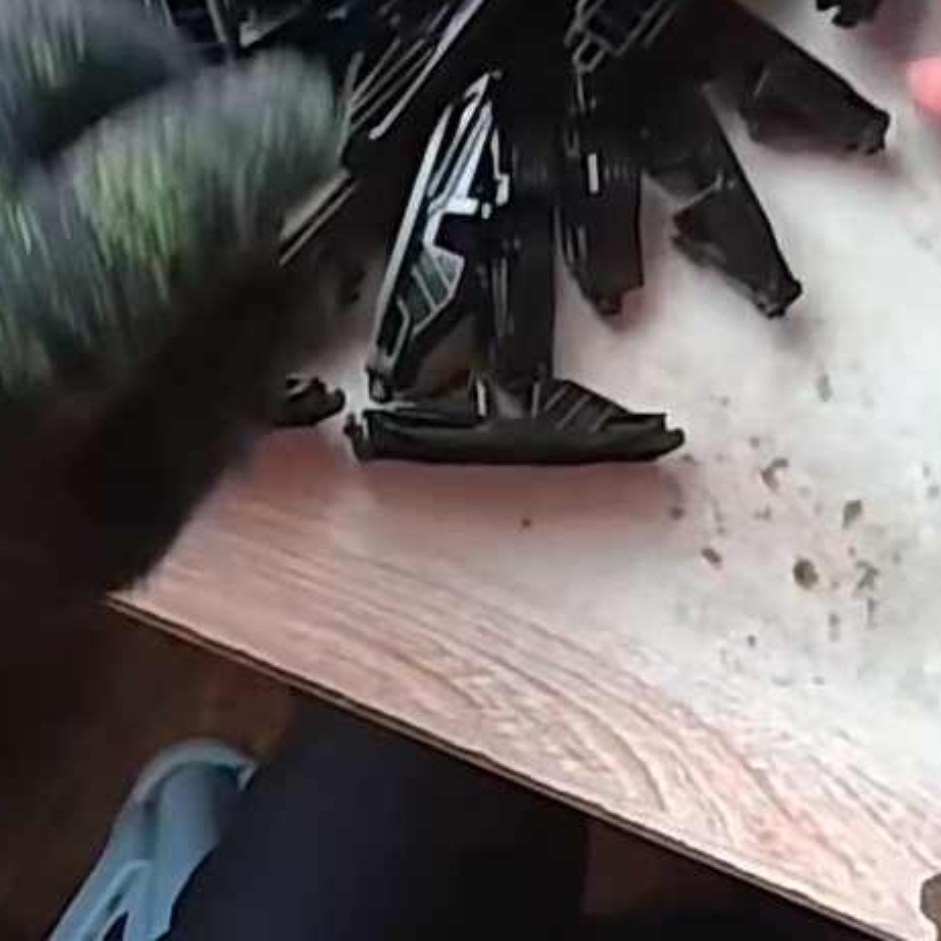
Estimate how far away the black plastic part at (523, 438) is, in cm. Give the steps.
Edges: (344, 433), (683, 433)
Actual span ≈ 8.4 cm
Span in the image = 683 − 344 = 339 px
Focal length ≈ 1260 px
Depth = focal length × actual span ÷ span in the image = 1260 × 8.4 ÷ 339 = 31.2 cm
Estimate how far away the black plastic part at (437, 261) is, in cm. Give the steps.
Edges: (485, 75), (408, 397)
Actual span ≈ 8.0 cm
Span in the image = √((485 − 408)² + (397 − 75)²) = 331 px
Depth = focal length × actual span ÷ span in the image = 1260 × 8.0 ÷ 331 = 30.5 cm
